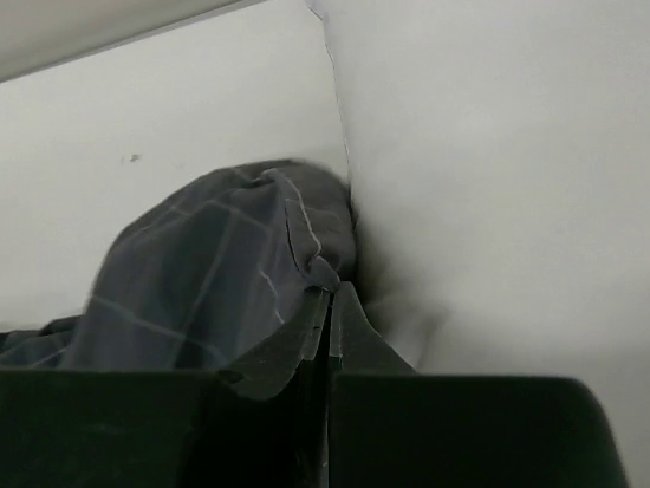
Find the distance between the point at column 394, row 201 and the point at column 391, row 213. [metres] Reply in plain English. A straight line from the point at column 394, row 201 to the point at column 391, row 213 would be 0.005 m long.
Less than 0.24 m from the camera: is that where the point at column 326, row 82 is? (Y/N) N
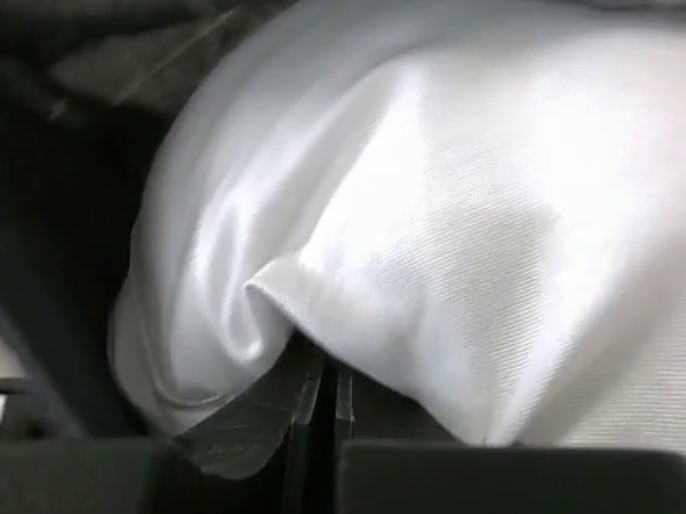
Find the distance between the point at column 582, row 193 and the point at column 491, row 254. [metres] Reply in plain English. A straight line from the point at column 582, row 193 to the point at column 491, row 254 would be 0.018 m long.
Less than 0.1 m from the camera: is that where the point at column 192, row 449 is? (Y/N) Y
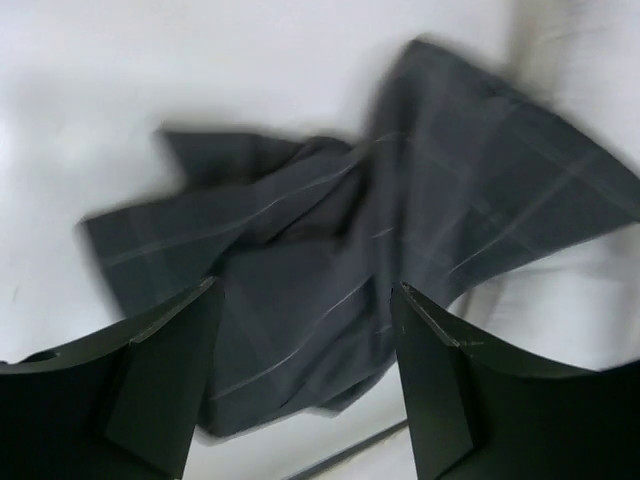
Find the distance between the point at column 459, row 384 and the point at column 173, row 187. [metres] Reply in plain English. A straight line from the point at column 459, row 384 to the point at column 173, row 187 would be 0.292 m long.
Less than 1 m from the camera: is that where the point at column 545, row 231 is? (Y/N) Y
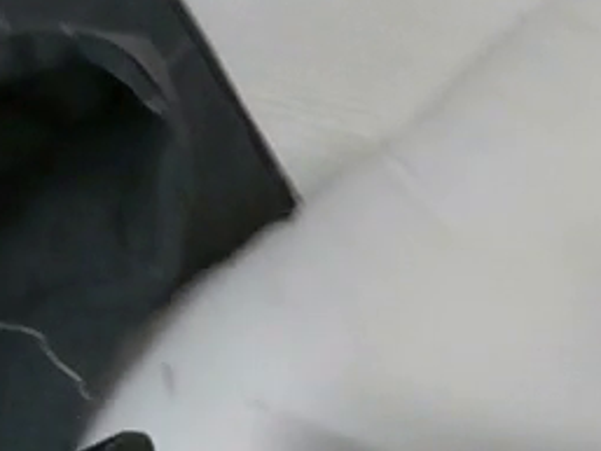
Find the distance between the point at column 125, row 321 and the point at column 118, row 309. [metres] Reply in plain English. A straight line from the point at column 125, row 321 to the point at column 118, row 309 would be 0.004 m long.
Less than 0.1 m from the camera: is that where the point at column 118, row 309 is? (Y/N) N
